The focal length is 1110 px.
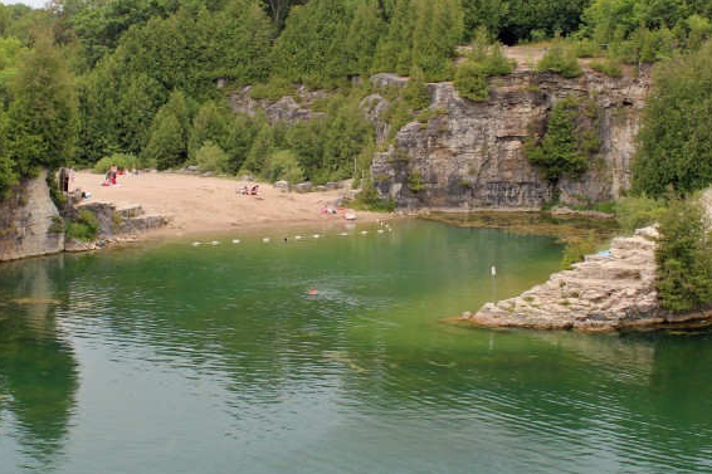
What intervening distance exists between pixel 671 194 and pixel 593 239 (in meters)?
4.73

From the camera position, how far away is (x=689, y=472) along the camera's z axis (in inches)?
1269

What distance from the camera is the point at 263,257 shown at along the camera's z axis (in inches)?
2503

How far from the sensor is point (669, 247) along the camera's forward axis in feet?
155

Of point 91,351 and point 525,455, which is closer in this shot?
point 525,455

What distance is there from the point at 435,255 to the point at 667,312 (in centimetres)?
1932

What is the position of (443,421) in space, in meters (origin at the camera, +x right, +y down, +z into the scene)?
(2.74, 5.80, 35.56)

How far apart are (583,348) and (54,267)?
29964 millimetres

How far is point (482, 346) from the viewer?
44291 millimetres

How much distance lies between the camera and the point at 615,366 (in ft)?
138

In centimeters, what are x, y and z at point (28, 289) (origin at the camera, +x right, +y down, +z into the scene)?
(-1602, 259, 5417)

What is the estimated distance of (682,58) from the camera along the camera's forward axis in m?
71.6

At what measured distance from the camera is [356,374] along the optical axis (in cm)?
4055

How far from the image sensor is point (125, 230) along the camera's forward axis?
69.9 meters

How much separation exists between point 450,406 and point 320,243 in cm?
3282

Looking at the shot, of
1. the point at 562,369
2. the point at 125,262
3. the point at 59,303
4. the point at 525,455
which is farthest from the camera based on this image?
the point at 125,262

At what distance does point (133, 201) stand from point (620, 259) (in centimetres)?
3846

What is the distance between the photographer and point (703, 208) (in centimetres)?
4891

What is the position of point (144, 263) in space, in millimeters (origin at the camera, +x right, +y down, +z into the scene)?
(-11713, 1460, 61336)

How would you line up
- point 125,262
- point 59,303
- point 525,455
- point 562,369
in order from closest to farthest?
point 525,455, point 562,369, point 59,303, point 125,262

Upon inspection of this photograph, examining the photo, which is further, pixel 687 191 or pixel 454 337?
pixel 687 191

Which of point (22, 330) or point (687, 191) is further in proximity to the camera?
point (687, 191)

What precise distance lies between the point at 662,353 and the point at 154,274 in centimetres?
2657
